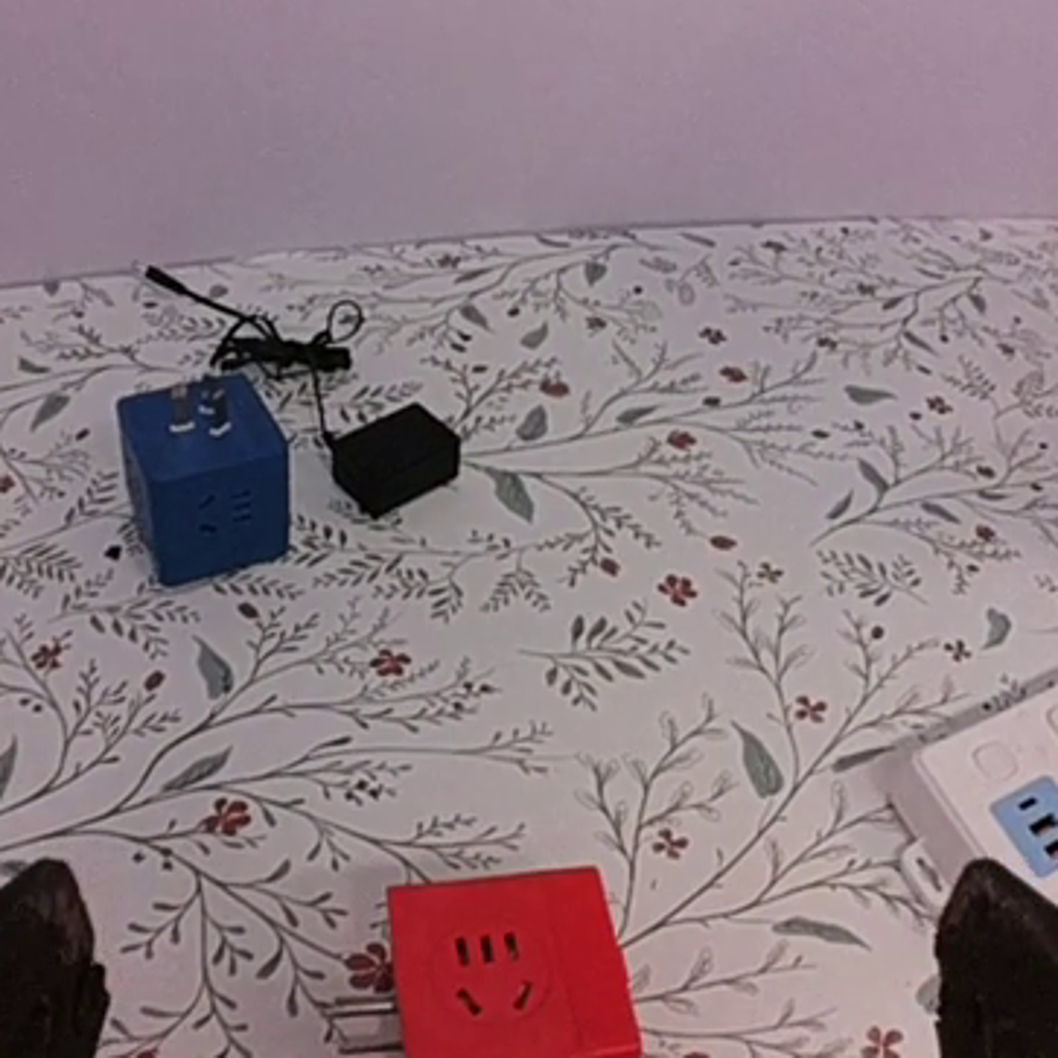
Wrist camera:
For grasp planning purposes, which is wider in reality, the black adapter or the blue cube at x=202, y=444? blue cube
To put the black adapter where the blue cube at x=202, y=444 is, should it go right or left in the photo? left
